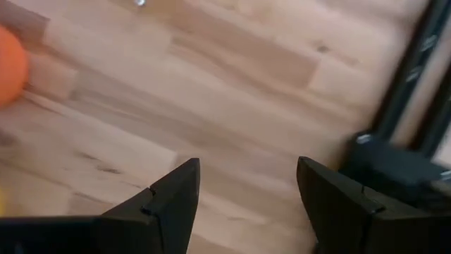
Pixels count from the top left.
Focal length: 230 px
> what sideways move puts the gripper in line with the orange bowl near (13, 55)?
23.9 centimeters to the left or so.
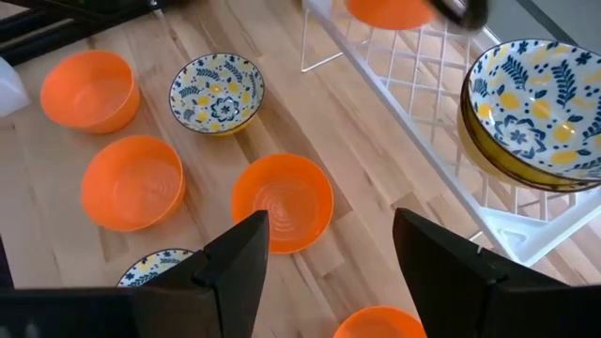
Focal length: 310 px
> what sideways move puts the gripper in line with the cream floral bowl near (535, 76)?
17.6 centimeters to the right or so.
